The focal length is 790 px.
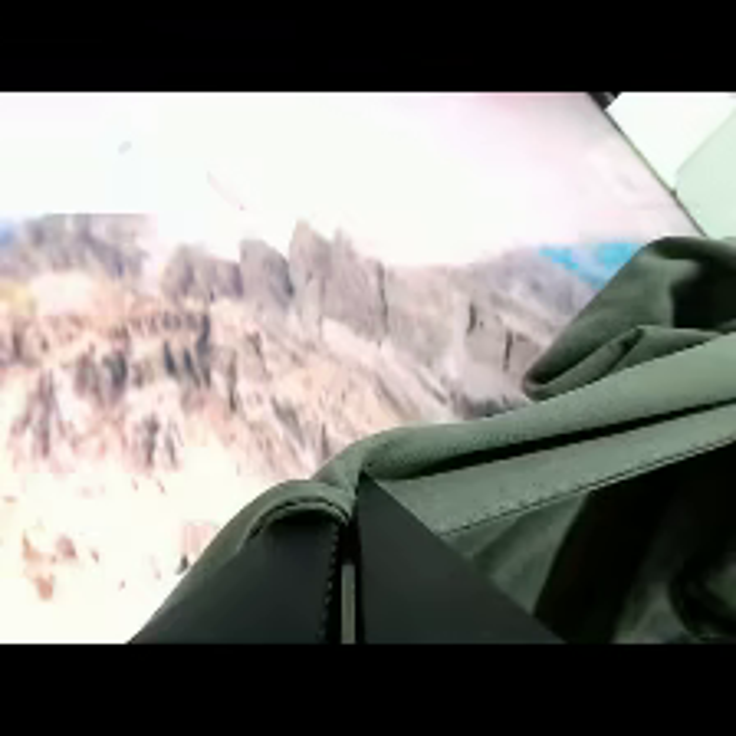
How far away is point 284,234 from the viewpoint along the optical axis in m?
0.784

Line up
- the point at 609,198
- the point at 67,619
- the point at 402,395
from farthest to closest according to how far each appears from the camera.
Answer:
1. the point at 609,198
2. the point at 402,395
3. the point at 67,619

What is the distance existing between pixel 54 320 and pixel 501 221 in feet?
1.785

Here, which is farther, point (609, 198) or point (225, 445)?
point (609, 198)

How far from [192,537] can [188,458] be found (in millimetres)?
64

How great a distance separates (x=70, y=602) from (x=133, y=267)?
30.1 cm

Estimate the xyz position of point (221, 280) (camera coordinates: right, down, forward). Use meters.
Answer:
(-0.110, -0.091, 0.718)

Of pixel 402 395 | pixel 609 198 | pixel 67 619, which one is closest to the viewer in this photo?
pixel 67 619

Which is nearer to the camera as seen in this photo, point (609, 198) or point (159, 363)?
point (159, 363)

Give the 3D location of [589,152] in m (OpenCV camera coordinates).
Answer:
(0.351, -0.326, 1.124)

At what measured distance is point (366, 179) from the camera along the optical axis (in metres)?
0.886

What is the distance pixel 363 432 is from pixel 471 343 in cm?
18.5

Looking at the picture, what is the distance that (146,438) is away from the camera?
1.963ft

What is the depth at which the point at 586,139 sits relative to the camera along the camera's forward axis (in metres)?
1.144

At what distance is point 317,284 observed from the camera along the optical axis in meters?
0.765

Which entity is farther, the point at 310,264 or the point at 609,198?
the point at 609,198

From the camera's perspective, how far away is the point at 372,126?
0.952 meters

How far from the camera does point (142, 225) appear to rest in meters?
0.718

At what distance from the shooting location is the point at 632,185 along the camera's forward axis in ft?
3.676

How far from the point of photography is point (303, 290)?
0.752 metres

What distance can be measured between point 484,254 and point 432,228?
0.223ft

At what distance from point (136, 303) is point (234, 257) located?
0.116 m

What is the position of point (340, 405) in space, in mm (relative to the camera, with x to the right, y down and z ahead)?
(-3, 22, 693)
